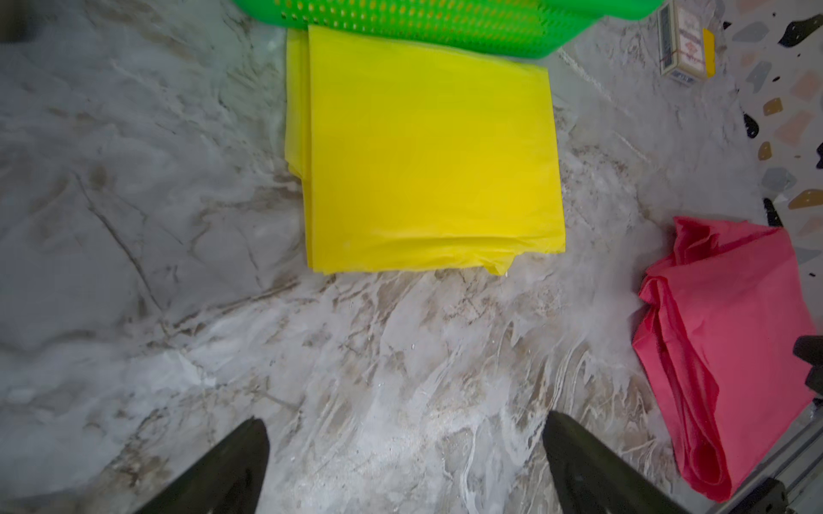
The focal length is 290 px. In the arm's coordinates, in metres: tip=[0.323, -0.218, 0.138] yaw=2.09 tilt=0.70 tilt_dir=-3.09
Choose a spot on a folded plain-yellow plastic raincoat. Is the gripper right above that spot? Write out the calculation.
Folded plain-yellow plastic raincoat: at (427, 151)
Where the gripper would land: (347, 363)
Error right in the image ~ 0.056 m
Error up in the image ~ 0.155 m
Image right, in the arm's axes = (cos(yaw), sin(yaw)) = (cos(2.09), sin(2.09)) = (-0.496, 0.868)
Image up, in the arm's axes = (-sin(yaw), cos(yaw)) = (-0.868, -0.496)
Move = error right * image right + error up * image up = 0.056 * (-0.496, 0.868) + 0.155 * (-0.868, -0.496) = (-0.162, -0.028) m
Goal = tip + move = (0.323, -0.218) + (-0.162, -0.028) = (0.161, -0.246) m
Distance to move = sqrt((-0.162)**2 + (-0.028)**2) = 0.164 m
Lined up (within 0.02 m)? 0.164 >= 0.02, so no
